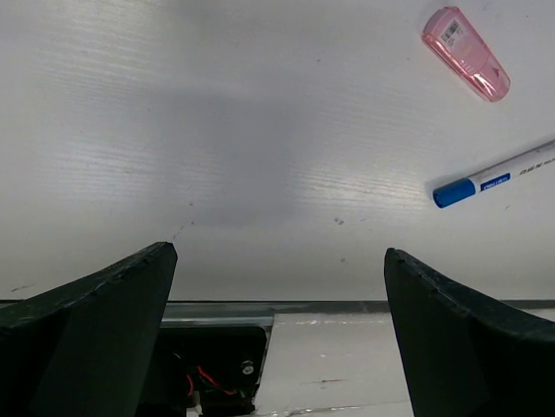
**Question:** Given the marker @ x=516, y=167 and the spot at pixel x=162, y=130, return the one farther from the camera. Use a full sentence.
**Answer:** Given the marker @ x=516, y=167 and the spot at pixel x=162, y=130, the farther one from the lens is the marker @ x=516, y=167.

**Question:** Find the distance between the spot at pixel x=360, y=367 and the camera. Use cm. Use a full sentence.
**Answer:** The spot at pixel x=360, y=367 is at a depth of 41 cm.

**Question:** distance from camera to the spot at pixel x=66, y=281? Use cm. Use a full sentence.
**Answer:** The spot at pixel x=66, y=281 appears at a camera distance of 29 cm.

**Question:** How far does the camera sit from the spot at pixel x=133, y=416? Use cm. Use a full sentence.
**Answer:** The z-distance from the camera to the spot at pixel x=133, y=416 is 12 cm.

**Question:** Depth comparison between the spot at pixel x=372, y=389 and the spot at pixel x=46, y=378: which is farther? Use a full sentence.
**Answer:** Depth comparison of the spot at pixel x=372, y=389 and the spot at pixel x=46, y=378: the farther is the spot at pixel x=372, y=389.

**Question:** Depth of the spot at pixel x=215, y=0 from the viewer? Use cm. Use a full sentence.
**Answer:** The estimated depth of the spot at pixel x=215, y=0 from the camera is 23 cm.

